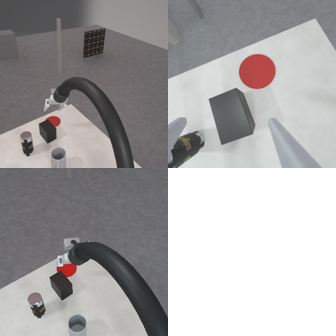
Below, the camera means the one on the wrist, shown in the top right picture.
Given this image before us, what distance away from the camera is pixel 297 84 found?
273 millimetres

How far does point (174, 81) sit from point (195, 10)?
59.83 inches

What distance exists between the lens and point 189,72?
0.305 m

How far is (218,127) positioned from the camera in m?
0.182

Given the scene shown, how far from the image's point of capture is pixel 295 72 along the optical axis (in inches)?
10.96

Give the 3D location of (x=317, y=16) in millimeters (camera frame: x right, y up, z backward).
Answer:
(759, 792, -1323)

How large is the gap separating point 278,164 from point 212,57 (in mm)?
1359

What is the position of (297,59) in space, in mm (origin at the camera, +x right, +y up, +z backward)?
(116, 64, -286)

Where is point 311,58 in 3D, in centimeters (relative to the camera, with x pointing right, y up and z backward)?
(14.9, 6.4, -28.3)

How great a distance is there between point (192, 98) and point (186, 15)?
1.873 metres

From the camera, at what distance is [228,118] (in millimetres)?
184

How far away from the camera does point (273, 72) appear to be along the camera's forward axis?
0.279 metres

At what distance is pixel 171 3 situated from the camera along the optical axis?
161.6cm

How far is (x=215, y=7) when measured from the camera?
1502mm

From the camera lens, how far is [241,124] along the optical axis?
0.593 feet
